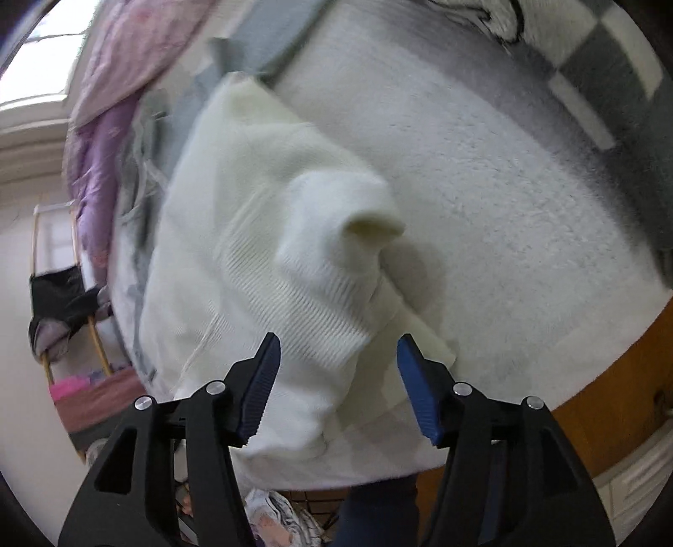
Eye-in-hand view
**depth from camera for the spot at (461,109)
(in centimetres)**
13.4 cm.

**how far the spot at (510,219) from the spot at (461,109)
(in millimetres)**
81 mm.

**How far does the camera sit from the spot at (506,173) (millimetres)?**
129 mm.

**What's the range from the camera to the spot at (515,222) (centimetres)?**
13.2 cm.

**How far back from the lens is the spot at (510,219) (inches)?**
5.3 in.

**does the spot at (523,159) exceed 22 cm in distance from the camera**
Nope.

